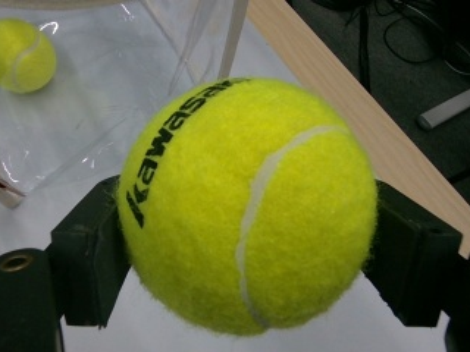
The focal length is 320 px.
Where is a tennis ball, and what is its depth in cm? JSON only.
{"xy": [246, 194], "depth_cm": 6.2}
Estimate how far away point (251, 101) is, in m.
0.070
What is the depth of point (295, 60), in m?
0.434
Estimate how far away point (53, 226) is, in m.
0.281
